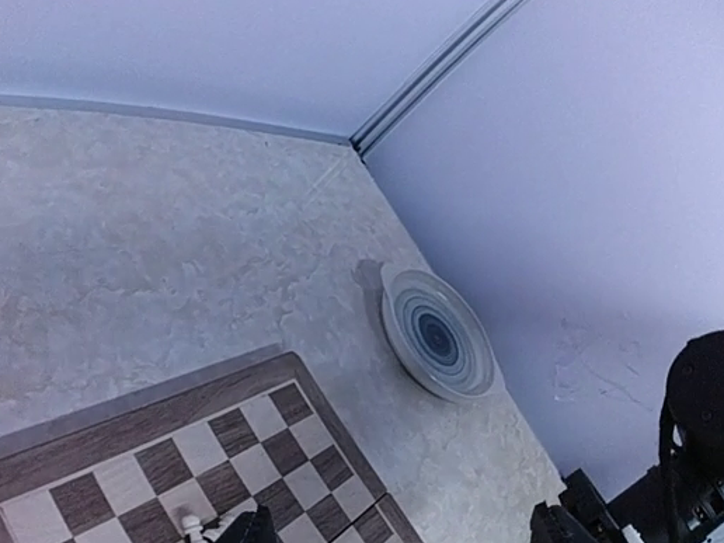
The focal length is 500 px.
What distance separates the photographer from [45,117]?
395 mm

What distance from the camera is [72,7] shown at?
35.8cm

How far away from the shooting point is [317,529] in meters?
0.321

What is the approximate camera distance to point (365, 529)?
346 mm

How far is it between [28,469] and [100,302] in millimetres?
151

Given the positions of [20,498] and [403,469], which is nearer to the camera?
[20,498]

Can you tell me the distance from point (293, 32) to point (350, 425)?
45.1cm

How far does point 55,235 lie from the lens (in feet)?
1.129

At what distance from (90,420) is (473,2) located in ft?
2.338

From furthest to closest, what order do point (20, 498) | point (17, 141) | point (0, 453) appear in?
point (17, 141) > point (0, 453) > point (20, 498)

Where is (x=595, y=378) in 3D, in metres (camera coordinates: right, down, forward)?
(0.346, 0.157, 0.668)

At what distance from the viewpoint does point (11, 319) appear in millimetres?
283

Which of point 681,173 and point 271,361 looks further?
point 681,173

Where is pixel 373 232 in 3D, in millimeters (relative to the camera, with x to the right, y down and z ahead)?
(16, -54, 679)

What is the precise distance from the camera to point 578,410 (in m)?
0.687

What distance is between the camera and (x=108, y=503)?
24.0cm

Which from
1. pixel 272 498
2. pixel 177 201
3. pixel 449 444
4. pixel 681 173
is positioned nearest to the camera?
pixel 272 498

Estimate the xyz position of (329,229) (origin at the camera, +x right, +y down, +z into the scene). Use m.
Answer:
(-0.041, -0.052, 0.612)

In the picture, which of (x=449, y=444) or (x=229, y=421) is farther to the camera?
(x=449, y=444)

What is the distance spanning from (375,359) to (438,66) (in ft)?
1.628

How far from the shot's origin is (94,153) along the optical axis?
0.418 metres

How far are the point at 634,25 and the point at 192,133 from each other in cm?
61.5

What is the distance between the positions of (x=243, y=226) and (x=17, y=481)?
34.4 cm
